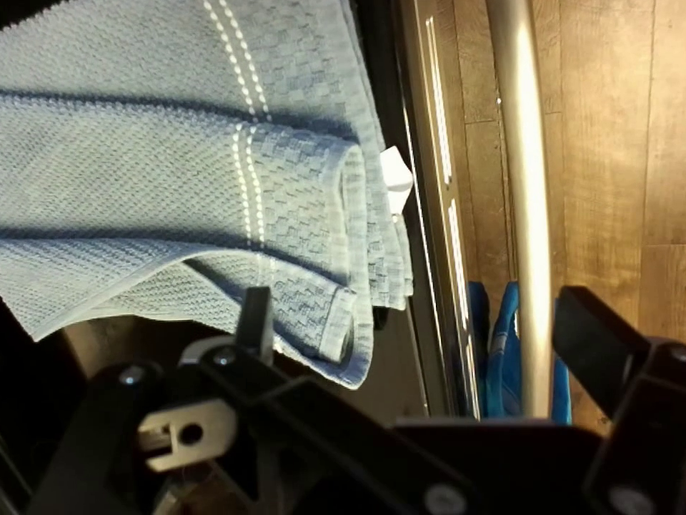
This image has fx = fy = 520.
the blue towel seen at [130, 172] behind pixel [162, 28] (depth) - 5 cm
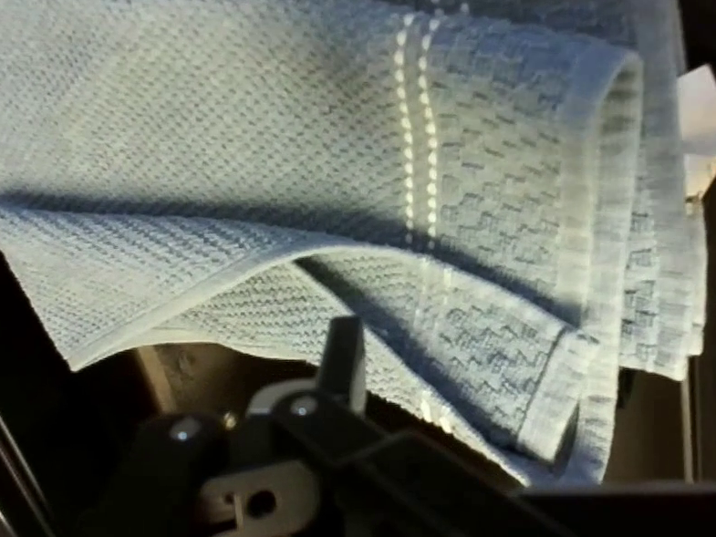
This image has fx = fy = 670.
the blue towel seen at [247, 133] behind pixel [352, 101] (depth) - 4 cm
